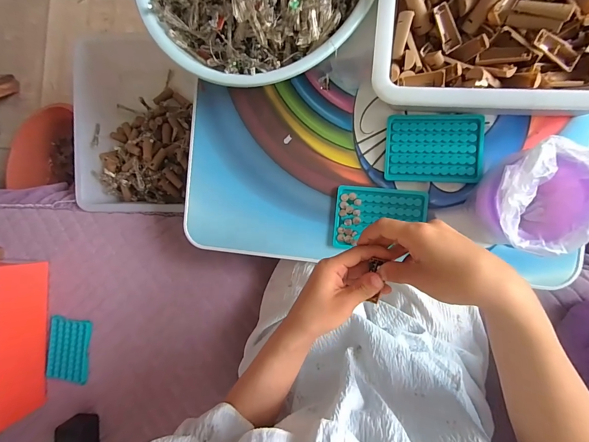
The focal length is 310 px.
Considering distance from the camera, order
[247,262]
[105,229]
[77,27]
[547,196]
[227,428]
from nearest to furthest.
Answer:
1. [227,428]
2. [547,196]
3. [247,262]
4. [105,229]
5. [77,27]

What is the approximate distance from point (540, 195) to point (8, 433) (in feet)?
3.398

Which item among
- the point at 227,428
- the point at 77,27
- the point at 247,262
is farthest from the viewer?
the point at 77,27

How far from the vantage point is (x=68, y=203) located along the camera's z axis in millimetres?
660

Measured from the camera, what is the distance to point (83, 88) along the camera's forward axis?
0.647 m

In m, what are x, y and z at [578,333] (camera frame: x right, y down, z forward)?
(0.384, 0.152, 0.412)

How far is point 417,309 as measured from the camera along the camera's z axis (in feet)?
1.461

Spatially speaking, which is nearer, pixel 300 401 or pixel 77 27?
pixel 300 401

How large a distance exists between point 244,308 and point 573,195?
0.508m

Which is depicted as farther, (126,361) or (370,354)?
(126,361)

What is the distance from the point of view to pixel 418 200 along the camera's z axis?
1.465 ft

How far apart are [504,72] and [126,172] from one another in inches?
27.05

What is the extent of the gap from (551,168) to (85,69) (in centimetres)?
82.6

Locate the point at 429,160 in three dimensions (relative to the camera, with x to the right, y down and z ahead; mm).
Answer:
(195, -88, 441)

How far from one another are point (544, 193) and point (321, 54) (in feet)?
1.067

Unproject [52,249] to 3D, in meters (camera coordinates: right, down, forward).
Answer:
(-0.490, 0.059, 0.618)

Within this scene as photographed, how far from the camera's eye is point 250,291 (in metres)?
0.569

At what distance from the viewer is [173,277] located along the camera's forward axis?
0.596 meters

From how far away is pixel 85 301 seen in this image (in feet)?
1.957

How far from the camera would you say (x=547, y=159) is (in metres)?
0.314

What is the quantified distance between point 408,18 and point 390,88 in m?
0.086

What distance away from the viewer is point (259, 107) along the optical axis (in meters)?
0.489

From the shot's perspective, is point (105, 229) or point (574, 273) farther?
point (105, 229)
